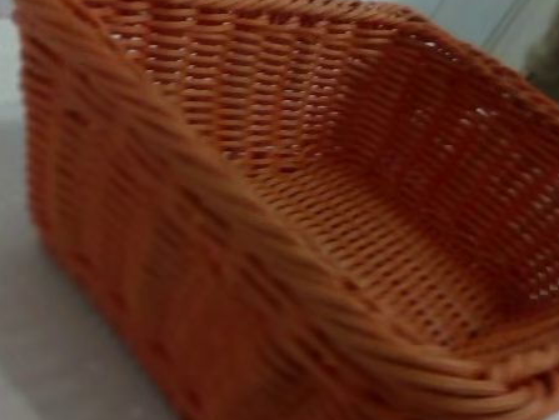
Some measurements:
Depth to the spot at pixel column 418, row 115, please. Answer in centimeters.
About 44 centimeters
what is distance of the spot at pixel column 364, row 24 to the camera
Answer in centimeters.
About 42 centimeters
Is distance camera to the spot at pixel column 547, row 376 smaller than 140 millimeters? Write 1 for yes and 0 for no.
0
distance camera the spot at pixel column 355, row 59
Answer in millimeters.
About 427 millimeters
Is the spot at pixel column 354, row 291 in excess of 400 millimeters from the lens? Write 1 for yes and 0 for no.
0
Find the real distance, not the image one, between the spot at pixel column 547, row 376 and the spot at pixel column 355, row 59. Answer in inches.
About 11 inches
